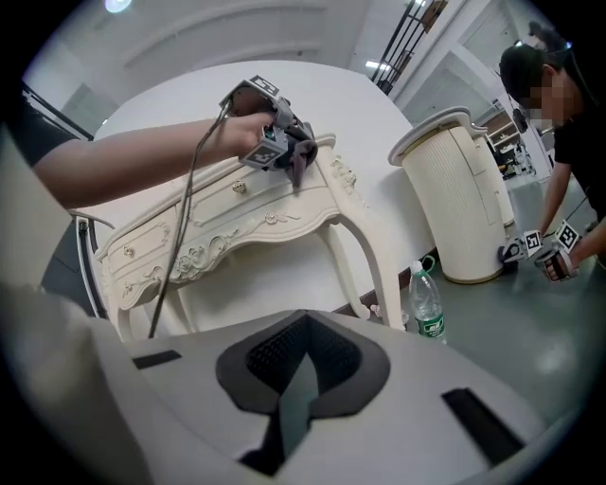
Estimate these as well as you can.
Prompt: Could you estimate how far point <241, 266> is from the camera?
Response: 69.9 cm

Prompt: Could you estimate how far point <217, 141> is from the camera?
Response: 16.0 cm

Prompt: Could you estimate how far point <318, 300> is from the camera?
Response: 73.4 cm

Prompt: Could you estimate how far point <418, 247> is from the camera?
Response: 83.2 cm

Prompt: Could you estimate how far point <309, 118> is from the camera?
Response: 81.9 cm

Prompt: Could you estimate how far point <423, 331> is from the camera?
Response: 31.2 cm

